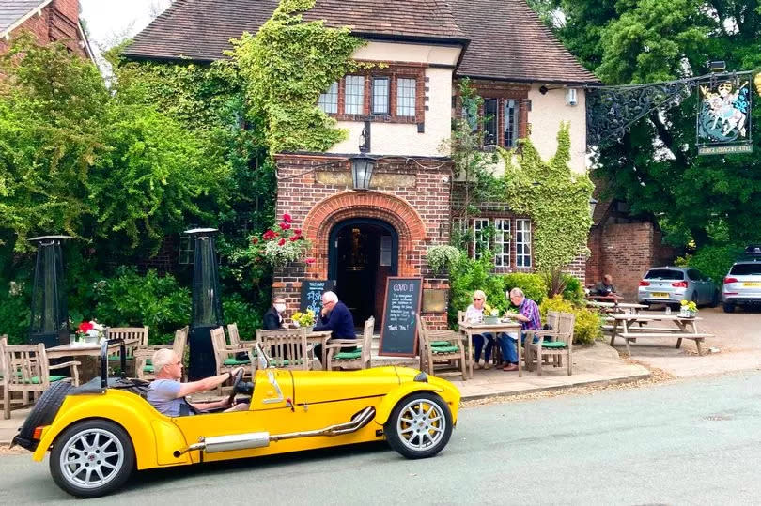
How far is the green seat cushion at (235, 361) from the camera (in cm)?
1013.3
